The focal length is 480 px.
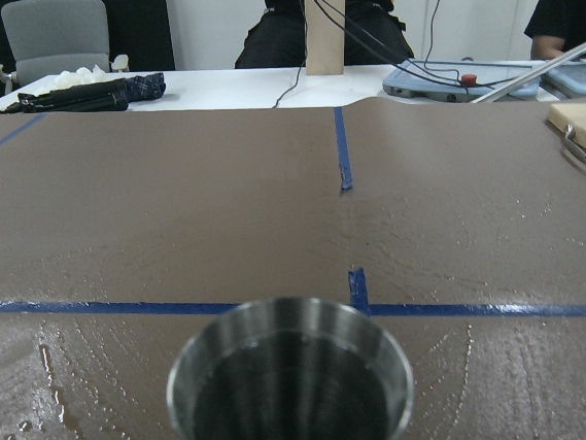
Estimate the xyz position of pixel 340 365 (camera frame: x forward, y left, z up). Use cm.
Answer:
(11.3, -1.1, -3.4)

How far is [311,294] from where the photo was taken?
0.299 m

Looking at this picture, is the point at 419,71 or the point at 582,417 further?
the point at 419,71

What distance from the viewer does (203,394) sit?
10.5 centimetres

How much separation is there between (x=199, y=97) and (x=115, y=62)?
4.074 feet

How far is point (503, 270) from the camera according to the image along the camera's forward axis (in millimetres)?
315

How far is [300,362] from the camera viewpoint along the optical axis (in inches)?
4.57

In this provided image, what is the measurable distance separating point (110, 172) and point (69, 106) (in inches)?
20.95

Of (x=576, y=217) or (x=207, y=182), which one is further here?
(x=207, y=182)

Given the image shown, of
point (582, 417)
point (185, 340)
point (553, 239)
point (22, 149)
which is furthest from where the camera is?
point (22, 149)

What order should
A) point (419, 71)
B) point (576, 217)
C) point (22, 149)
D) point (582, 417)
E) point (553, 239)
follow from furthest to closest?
point (419, 71) > point (22, 149) > point (576, 217) > point (553, 239) > point (582, 417)

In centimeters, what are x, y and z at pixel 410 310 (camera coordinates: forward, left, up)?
(28.4, -6.9, -5.3)

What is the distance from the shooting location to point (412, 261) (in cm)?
32.7

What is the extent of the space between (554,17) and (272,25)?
87.4 centimetres

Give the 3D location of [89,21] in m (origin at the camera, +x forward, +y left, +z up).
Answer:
(2.083, 0.897, 0.875)

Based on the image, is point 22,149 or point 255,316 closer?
point 255,316

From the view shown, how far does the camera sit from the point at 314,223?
37.4 centimetres

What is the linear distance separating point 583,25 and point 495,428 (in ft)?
5.436

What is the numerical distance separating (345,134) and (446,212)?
0.192 metres

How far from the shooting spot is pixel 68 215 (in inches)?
15.67

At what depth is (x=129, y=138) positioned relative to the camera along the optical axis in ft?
1.815

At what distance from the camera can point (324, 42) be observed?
115.5 centimetres

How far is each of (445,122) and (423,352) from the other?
373mm
